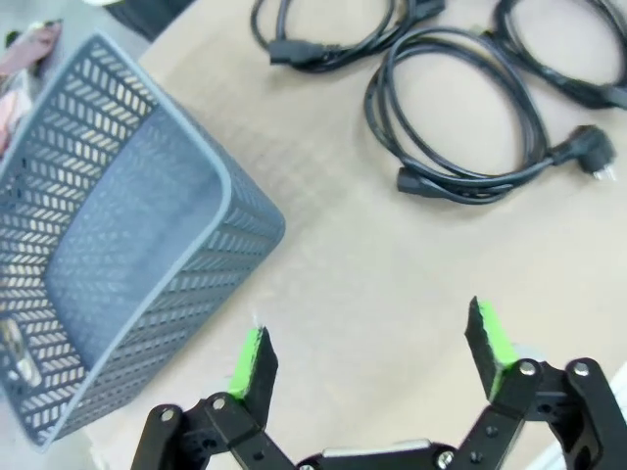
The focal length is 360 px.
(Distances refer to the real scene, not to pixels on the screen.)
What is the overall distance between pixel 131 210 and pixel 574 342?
1.417ft

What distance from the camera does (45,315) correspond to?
329mm

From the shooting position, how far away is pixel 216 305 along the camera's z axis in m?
0.291

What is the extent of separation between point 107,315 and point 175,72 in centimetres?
27.4

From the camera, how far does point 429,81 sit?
10.90 inches

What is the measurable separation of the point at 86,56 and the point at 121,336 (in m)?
0.232

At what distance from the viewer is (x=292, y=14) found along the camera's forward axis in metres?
0.314

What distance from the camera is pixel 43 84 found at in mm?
1767

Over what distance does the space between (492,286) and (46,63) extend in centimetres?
290.5

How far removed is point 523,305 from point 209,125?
32.3cm

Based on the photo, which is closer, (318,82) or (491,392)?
(491,392)

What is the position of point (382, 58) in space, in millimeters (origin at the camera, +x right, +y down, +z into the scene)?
(61, -164, 288)

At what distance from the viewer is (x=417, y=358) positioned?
10.32 inches

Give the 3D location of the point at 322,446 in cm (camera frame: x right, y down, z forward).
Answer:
(0.7, 17.7, 27.1)

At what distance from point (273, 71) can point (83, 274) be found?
300 millimetres

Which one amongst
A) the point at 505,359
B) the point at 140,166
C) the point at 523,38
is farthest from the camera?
the point at 140,166

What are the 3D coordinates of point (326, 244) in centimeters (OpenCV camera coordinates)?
(1.0, 0.3, 28.6)

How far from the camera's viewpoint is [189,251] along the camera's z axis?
17.1 centimetres

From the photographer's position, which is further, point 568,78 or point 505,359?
point 568,78

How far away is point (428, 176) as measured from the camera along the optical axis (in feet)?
0.793

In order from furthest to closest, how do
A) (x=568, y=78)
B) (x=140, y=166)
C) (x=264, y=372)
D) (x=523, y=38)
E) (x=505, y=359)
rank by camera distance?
(x=140, y=166)
(x=523, y=38)
(x=568, y=78)
(x=264, y=372)
(x=505, y=359)

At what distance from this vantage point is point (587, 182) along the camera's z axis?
23.8 cm
